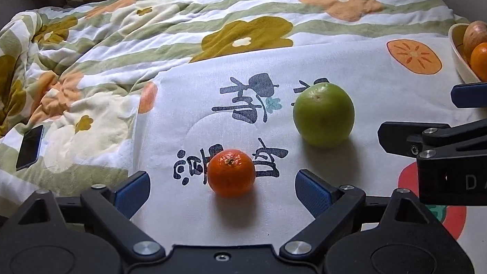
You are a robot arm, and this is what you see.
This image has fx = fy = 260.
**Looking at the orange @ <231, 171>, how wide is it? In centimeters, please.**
Roughly 3.5 cm

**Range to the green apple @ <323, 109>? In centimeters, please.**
Roughly 18.5 cm

